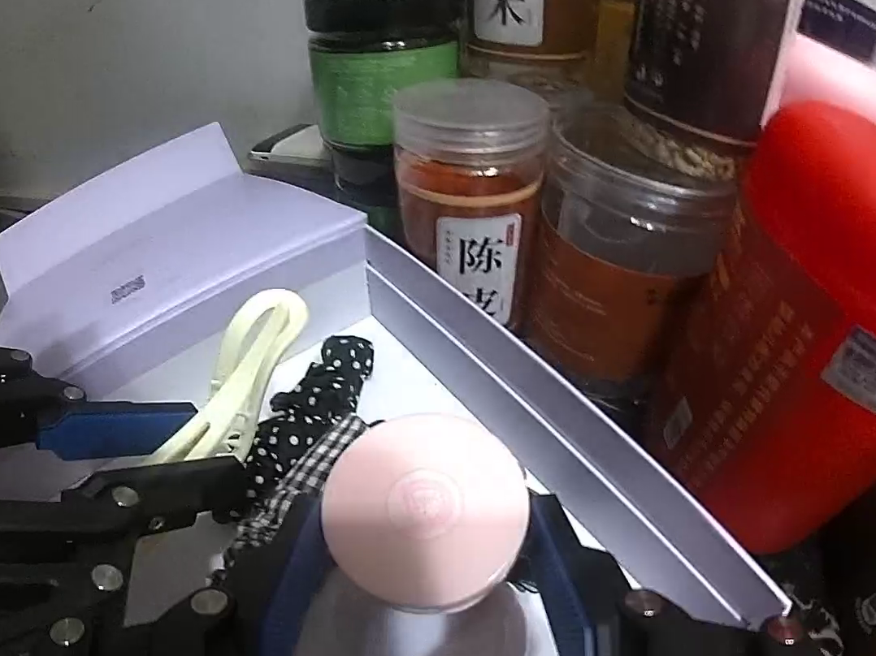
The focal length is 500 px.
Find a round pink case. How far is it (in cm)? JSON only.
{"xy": [425, 512], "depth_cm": 11.2}
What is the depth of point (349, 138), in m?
0.213
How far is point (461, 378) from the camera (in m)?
0.208
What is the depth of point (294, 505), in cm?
11.2
